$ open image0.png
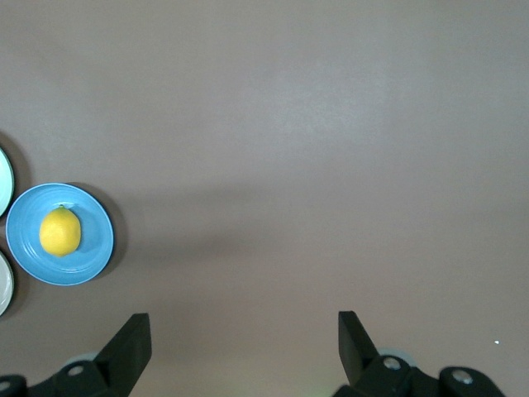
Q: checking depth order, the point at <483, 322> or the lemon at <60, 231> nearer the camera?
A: lemon at <60, 231>
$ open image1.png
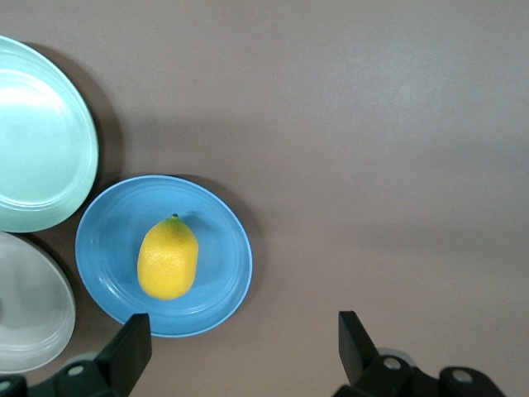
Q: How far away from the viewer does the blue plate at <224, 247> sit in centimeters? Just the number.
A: 36.4
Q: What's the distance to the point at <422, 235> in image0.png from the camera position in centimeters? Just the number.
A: 62.1
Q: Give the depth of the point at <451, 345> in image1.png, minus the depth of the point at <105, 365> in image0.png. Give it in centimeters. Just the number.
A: 29.5
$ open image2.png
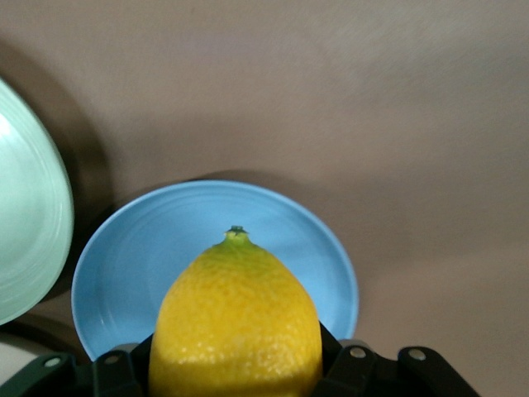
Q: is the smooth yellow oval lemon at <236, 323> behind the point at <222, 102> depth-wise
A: No.
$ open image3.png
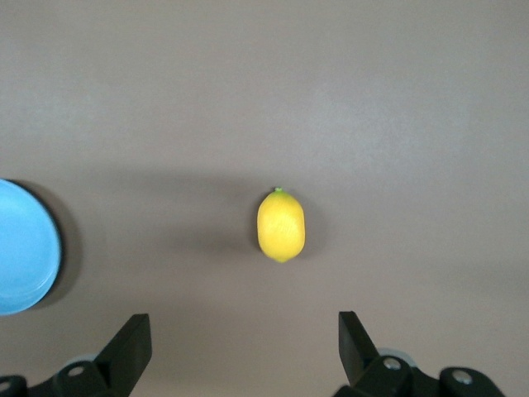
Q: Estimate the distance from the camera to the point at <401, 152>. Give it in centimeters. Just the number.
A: 41.0
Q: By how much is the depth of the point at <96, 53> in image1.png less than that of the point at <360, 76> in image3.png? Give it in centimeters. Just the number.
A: 8.2
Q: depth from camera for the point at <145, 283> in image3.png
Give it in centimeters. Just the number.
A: 46.1
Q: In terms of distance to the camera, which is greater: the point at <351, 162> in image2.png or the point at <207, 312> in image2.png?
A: point at <351, 162> in image2.png
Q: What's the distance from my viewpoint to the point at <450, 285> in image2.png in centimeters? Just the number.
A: 25.6
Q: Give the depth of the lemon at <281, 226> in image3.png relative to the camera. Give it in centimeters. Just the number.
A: 37.2
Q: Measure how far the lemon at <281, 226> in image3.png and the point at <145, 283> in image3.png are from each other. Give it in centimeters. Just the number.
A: 23.0
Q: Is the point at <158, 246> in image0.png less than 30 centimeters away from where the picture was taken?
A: No.
